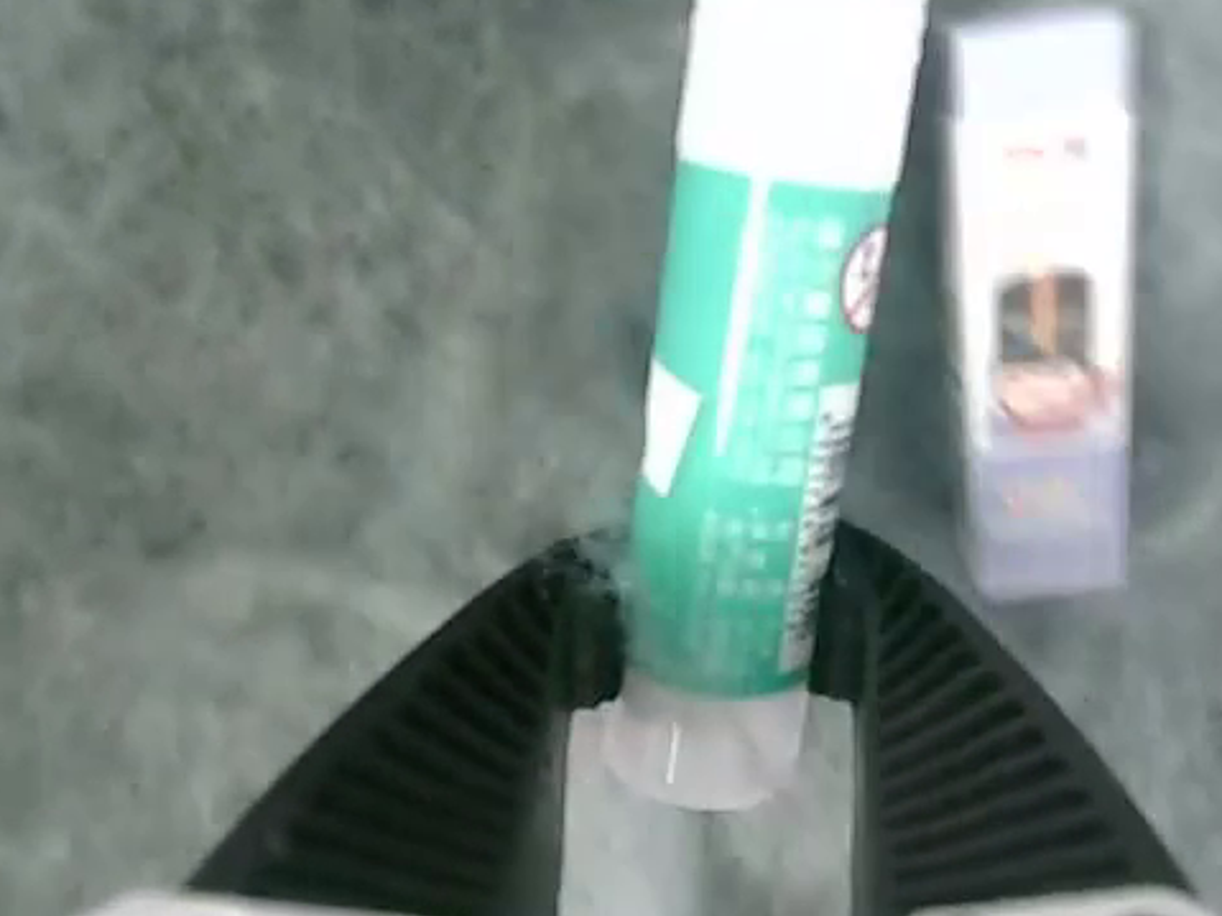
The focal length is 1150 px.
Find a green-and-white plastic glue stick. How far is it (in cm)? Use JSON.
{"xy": [764, 378], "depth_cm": 10.5}
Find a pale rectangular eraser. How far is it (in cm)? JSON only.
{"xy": [1039, 310], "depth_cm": 11.5}
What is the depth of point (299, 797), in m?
0.085
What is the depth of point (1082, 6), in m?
0.119
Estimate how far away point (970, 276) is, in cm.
11.4
